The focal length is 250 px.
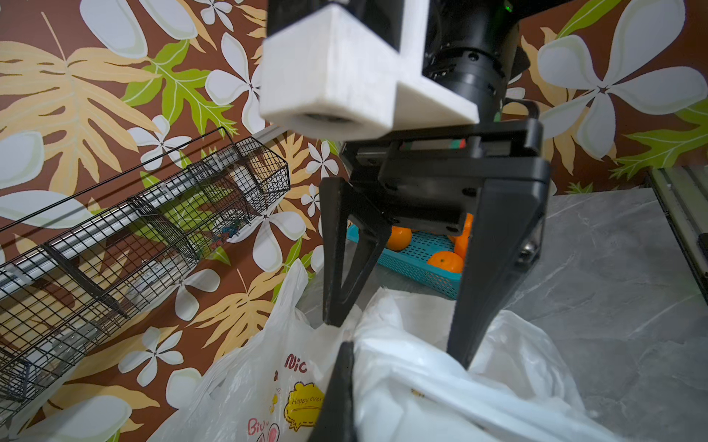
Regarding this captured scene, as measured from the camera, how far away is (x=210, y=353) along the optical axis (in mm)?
545

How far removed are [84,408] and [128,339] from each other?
0.100m

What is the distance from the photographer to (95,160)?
417 millimetres

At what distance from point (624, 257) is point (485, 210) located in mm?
500

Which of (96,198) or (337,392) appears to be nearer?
(337,392)

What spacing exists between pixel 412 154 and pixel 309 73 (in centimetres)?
7.1

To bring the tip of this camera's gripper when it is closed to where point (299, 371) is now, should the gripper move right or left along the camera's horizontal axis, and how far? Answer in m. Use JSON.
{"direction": "left", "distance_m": 0.096}

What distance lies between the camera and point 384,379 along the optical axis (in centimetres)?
7.3

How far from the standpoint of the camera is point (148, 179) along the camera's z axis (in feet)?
1.538

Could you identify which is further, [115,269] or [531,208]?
[115,269]

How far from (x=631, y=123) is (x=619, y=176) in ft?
0.366

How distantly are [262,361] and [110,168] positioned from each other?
0.408 m

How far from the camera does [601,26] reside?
43.4 cm

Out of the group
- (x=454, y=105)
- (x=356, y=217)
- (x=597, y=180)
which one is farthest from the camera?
(x=597, y=180)

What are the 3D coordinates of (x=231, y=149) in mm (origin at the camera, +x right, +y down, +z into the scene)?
(-276, -148, 566)

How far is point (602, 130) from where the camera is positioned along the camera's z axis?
1.680ft

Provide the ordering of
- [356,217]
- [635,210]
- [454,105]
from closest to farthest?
[454,105] < [356,217] < [635,210]

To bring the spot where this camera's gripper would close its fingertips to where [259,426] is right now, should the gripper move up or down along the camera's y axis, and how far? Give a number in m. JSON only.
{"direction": "down", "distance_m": 0.233}

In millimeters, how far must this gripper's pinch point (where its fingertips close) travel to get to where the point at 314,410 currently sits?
388

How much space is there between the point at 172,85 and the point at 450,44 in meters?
0.585

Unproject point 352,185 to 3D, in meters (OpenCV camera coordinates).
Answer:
(0.000, -0.020, 0.159)

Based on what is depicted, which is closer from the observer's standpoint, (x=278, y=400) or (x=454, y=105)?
(x=454, y=105)

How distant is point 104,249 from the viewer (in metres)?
0.421

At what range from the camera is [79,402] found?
39.6cm

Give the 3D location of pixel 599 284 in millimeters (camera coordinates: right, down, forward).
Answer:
(384, 96, 384)

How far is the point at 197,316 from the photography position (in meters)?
0.528

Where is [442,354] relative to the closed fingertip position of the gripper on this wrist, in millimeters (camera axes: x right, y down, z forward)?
(33, -3, -3)
